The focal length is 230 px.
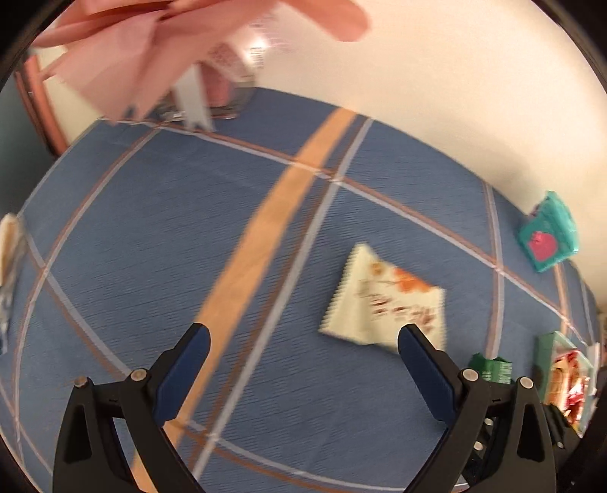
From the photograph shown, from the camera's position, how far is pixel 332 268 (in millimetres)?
168

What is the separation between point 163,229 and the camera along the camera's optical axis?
0.17 m

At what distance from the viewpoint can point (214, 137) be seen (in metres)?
0.22

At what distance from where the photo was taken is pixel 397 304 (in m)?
0.14

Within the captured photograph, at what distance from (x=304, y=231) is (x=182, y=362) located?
12.8 centimetres

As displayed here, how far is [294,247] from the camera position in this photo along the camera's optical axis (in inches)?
6.75

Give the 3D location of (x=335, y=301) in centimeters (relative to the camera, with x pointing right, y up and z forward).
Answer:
(2.1, -2.6, 14.6)

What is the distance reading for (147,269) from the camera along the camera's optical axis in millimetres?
151

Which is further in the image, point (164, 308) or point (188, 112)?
point (188, 112)

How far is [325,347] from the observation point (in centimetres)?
14.5

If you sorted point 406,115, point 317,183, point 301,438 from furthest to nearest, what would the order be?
1. point 406,115
2. point 317,183
3. point 301,438

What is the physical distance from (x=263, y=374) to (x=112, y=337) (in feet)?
0.39

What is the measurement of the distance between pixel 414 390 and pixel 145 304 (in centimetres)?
20.5

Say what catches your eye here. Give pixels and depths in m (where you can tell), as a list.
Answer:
- wrapped bread packet (7,250)
- green packet (491,369)
- cream packet (383,303): 0.145 m

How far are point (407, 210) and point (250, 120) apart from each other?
0.662ft

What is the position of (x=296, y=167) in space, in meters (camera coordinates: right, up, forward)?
(-0.005, 0.087, 0.207)

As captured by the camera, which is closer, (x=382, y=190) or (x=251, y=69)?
(x=251, y=69)

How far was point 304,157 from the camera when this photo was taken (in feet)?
0.70
